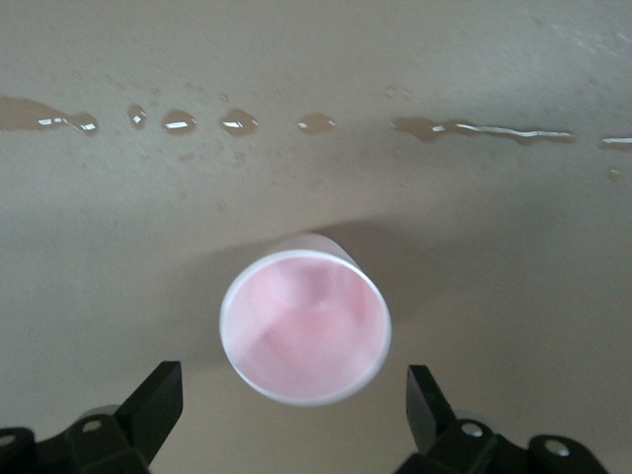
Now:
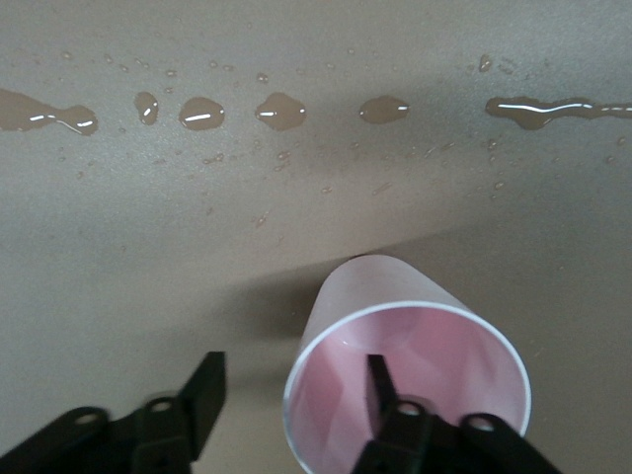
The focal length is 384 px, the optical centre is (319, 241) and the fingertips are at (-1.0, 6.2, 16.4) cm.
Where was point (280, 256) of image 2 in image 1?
[237, 233]
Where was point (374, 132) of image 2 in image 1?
[309, 141]
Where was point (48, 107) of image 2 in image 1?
[60, 113]
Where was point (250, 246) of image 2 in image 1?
[214, 225]
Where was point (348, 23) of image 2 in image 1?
[289, 59]
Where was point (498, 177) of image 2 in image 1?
[402, 176]
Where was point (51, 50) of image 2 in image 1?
[65, 71]
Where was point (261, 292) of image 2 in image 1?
[222, 261]
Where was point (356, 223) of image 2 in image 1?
[295, 209]
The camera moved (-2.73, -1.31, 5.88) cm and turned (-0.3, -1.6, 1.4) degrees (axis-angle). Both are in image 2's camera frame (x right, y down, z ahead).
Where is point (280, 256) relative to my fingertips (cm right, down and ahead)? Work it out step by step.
Same point in image 1: (237, 233)
Lens distortion: small
Corrected for the turn = (237, 233) rotated by (0.3, 1.6, -1.4) degrees = (248, 233)
Disparity in x = 248 - 280 = -32 px
Pixels from centre = 248 - 319 = -71 px
Depth = (focal length * move right - pixels from centre * move ahead) / disparity = (384 * (-2.73) - (-71) * 5.88) / (-32) = (-1048.32 - (-417.48)) / (-32) = -630.84 / (-32) = 19.7 cm
Right of the camera = (x - centre x) * depth / focal length = (280 - 319) * 19.7 / 384 = -2.0 cm
Down from the camera = (y - centre y) * depth / focal length = (256 - 241) * 19.7 / 384 = 0.8 cm
From the fingertips = (right, down, depth) - fingertips = (-2.0, 0.8, 19.7) - (-1.0, 6.2, 16.4) = (-1.0, -5.4, 3.3) cm
Would closing now pinch that exact spot? no
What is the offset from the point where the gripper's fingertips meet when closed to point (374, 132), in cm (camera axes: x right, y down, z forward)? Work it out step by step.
Same point in image 1: (309, 141)
Lens distortion: small
Corrected for the turn = (309, 141) rotated by (0.3, 1.6, -1.4) degrees = (317, 139)
Disparity in x = 317 - 374 = -57 px
Pixels from centre = 317 - 319 = -2 px
Depth = (focal length * move right - pixels from centre * move ahead) / disparity = (384 * (-2.73) - (-2) * 5.88) / (-57) = (-1048.32 - (-11.76)) / (-57) = -1036.56 / (-57) = 18.2 cm
Right of the camera = (x - centre x) * depth / focal length = (374 - 319) * 18.2 / 384 = 2.6 cm
Down from the camera = (y - centre y) * depth / focal length = (132 - 241) * 18.2 / 384 = -5.2 cm
From the fingertips = (right, down, depth) - fingertips = (2.6, -5.2, 18.2) - (-1.0, 6.2, 16.4) = (3.6, -11.4, 1.8) cm
Would closing now pinch that exact spot? no
